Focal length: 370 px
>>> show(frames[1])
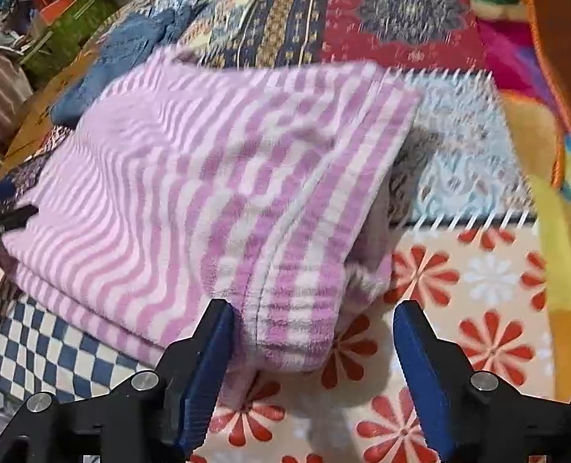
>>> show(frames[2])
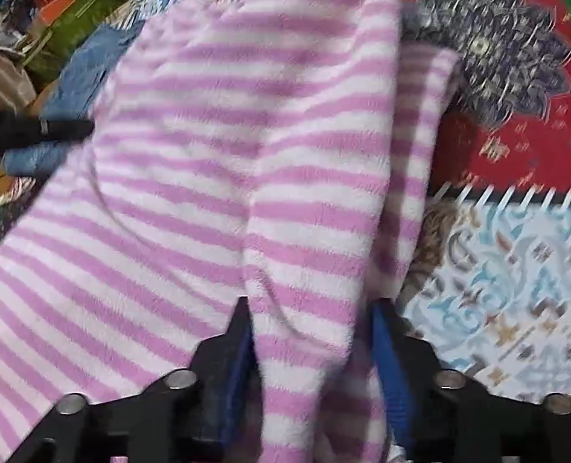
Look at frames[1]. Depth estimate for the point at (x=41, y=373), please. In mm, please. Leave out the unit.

219

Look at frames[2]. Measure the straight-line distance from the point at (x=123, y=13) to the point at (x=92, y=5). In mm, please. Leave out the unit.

697

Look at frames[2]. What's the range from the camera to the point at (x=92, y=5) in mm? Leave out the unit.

1376

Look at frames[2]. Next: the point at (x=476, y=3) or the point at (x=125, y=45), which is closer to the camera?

point at (x=476, y=3)

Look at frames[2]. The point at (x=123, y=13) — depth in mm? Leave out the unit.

971

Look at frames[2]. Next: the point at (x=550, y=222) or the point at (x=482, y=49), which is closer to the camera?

point at (x=550, y=222)

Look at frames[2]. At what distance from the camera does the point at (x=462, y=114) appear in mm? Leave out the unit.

161

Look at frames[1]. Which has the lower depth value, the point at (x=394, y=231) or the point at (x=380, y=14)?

point at (x=394, y=231)

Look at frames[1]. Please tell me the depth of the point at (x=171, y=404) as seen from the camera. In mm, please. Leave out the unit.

75

